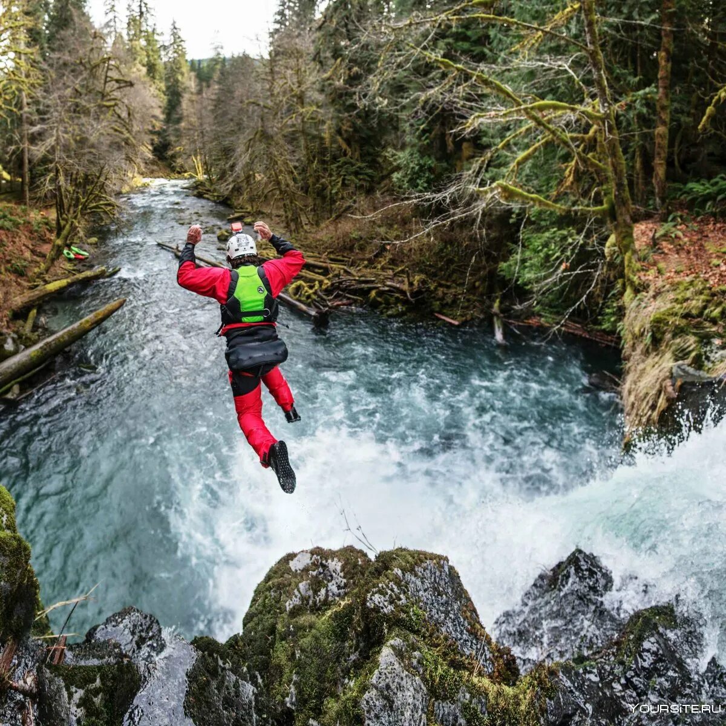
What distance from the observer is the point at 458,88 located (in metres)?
7.66

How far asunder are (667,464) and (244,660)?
5.46 meters

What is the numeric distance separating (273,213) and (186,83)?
44.7m

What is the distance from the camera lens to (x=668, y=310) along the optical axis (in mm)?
7590

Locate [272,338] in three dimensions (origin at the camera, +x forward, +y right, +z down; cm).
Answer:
(503, -97, -26)

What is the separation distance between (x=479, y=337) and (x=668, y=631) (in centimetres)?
1025

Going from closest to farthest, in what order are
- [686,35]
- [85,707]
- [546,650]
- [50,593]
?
1. [85,707]
2. [546,650]
3. [50,593]
4. [686,35]

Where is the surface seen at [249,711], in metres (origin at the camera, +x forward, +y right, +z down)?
(2.95, -0.72, 2.20)

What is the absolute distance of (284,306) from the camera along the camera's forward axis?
1566cm

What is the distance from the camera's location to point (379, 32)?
8.24 metres

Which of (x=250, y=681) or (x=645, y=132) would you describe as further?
(x=645, y=132)

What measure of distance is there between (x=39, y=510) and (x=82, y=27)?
78.9ft

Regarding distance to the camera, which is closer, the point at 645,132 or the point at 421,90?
the point at 645,132

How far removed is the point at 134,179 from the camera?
33281 millimetres

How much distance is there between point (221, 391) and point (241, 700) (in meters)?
8.47

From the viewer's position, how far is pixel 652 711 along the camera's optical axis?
10.4 ft

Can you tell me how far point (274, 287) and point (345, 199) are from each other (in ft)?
61.4

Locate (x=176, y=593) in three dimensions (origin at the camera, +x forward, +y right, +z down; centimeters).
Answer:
(645, -257, 319)

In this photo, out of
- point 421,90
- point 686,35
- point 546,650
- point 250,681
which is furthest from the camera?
point 421,90

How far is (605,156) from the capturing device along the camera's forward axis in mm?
8344

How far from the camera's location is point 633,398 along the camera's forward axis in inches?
305

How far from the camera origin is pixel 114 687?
2.74m

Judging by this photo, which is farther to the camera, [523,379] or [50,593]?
[523,379]
